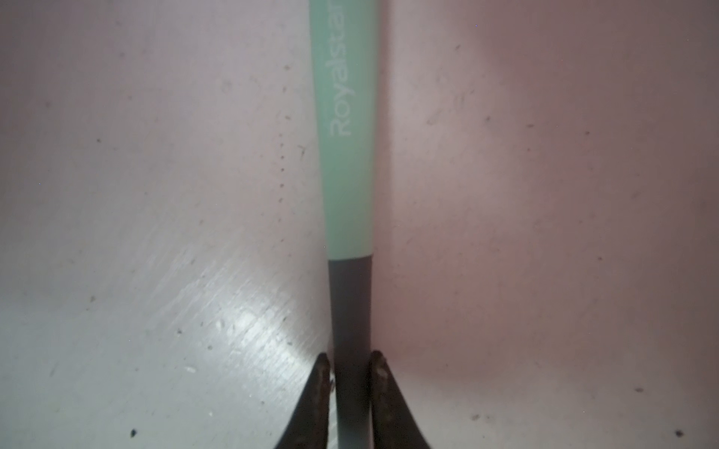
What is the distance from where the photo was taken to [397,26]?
0.279 feet

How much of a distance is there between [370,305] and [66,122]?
0.413 ft

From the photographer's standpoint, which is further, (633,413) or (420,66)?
(633,413)

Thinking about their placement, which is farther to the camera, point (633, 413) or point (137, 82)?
point (633, 413)

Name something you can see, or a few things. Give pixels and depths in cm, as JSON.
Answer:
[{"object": "mint handle", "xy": [346, 156], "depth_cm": 8.1}]

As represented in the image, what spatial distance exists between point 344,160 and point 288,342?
0.074 m

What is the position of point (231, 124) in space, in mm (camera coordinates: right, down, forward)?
(-41, -33, 89)

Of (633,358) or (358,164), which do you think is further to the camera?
(633,358)

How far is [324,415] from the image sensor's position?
2.73 inches

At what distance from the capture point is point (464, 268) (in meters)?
0.100

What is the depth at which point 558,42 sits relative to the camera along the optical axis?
8.6cm

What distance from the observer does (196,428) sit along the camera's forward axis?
0.110m

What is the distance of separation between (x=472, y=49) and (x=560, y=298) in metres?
0.095

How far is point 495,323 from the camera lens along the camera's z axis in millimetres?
103

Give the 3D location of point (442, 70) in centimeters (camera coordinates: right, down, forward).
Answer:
(3.3, -5.0, 8.7)

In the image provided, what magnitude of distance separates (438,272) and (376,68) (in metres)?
0.073

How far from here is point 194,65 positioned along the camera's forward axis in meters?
0.086

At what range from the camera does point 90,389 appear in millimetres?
106
